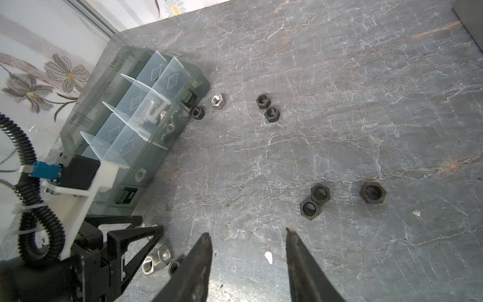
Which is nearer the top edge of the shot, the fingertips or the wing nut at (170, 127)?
the wing nut at (170, 127)
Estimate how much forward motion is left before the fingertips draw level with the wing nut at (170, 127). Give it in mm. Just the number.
223
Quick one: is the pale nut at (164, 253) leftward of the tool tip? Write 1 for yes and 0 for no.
1
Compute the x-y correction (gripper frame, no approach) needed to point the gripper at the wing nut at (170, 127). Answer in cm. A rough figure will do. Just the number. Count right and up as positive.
[-13, -2]
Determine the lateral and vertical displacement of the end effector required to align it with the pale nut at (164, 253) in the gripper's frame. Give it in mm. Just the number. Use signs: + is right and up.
[-121, -160]
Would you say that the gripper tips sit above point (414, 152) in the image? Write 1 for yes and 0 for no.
0
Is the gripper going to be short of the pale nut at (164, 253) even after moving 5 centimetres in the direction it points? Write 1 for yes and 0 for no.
1
